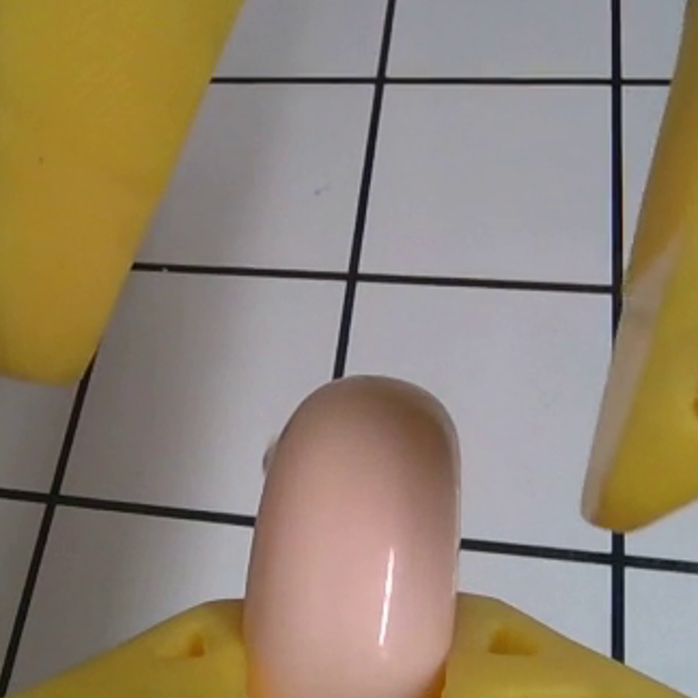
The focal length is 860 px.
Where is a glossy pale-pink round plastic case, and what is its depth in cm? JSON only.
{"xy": [356, 490], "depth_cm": 7.8}
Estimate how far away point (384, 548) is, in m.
0.075
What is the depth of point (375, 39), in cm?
38.8
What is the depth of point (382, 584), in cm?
7.3
